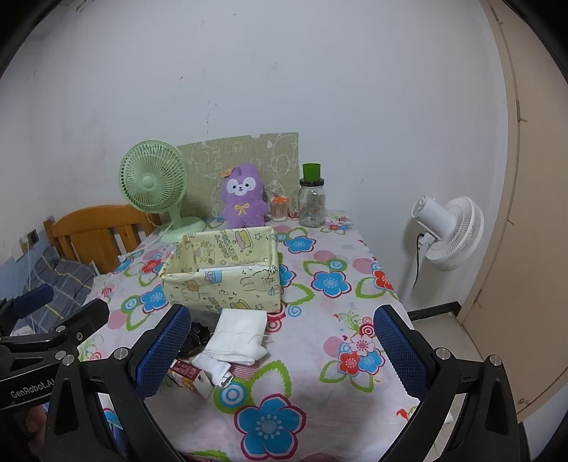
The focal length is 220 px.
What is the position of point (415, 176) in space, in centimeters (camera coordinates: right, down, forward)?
(51.5, -26.0, 70.5)

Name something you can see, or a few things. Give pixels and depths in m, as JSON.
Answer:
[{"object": "white floor fan", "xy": [448, 232], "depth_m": 0.590}]

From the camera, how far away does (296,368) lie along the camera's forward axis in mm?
269

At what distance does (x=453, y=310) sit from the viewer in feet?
3.545

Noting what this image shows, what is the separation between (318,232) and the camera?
0.627m

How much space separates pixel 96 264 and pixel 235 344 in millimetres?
1115

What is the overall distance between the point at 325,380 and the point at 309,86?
2.515ft

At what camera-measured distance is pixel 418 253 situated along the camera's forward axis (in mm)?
684

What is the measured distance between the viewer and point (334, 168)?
2.322 feet

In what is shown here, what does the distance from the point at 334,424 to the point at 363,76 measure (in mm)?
882

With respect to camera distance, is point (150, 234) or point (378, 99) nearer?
point (378, 99)

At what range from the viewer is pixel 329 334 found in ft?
1.043

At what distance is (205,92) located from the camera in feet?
1.878

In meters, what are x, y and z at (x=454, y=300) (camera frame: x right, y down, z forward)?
(1.109, 0.366, 1.056)

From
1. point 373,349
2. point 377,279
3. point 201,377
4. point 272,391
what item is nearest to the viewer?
point 201,377

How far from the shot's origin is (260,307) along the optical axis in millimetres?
349

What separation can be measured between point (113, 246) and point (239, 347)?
37.08 inches

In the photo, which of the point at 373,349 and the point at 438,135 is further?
the point at 438,135
